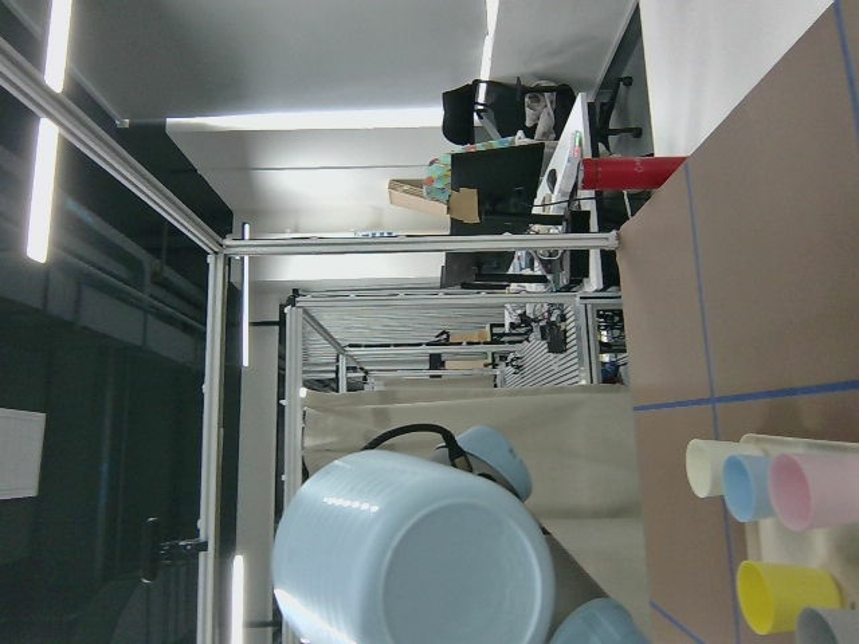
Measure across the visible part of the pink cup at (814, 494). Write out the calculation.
True span ~ 7.0 cm
Endpoints: (814, 454), (814, 527)
Apparent span = 527 - 454 = 73 px
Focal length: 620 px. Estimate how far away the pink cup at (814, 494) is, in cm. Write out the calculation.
Distance = focal length * true span / apparent span = 620 * 7.0 / 73 = 59.5 cm
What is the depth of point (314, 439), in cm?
190.4
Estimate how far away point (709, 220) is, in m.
0.959
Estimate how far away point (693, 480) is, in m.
0.849
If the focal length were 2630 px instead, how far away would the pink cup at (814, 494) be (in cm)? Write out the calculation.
Distance = focal length * true span / apparent span = 2630 * 7.0 / 73 = 252.2 cm
